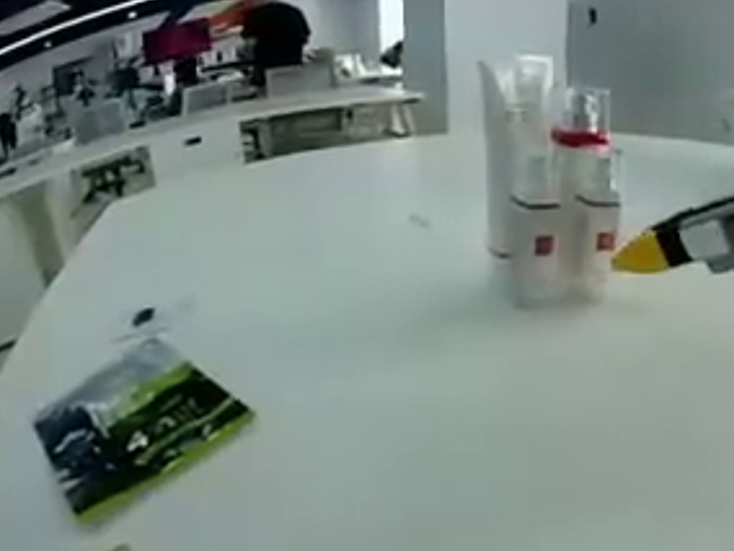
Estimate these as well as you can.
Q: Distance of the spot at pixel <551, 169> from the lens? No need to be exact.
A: It's about 376 millimeters away.
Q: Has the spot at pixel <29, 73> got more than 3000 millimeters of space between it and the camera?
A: yes
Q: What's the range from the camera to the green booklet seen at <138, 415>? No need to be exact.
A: Estimated at 326 millimeters.
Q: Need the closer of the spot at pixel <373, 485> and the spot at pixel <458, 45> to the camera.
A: The spot at pixel <373, 485> is in front.
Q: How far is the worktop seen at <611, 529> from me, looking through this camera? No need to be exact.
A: Approximately 205 millimeters.
